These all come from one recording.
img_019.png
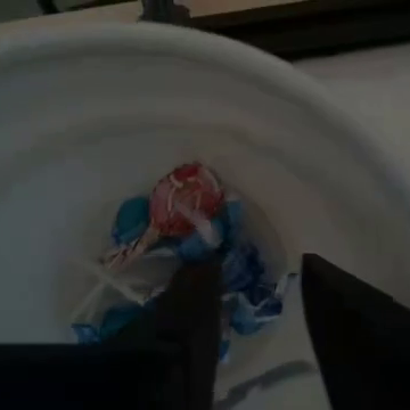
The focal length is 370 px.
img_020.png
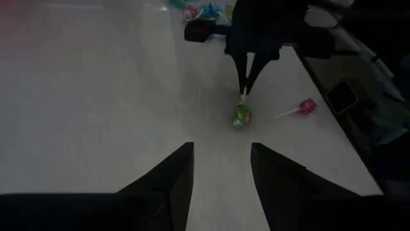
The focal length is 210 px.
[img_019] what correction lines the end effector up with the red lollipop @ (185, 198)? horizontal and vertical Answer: Left 3.0 cm, then up 0.6 cm.
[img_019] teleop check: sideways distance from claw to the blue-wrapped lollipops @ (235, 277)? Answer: Left 0.9 cm.
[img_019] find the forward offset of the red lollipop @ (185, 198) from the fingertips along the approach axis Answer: 5.2 cm.
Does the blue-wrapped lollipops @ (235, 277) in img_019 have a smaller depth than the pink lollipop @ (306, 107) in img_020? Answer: Yes.
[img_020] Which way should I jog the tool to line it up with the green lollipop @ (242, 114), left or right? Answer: Right.
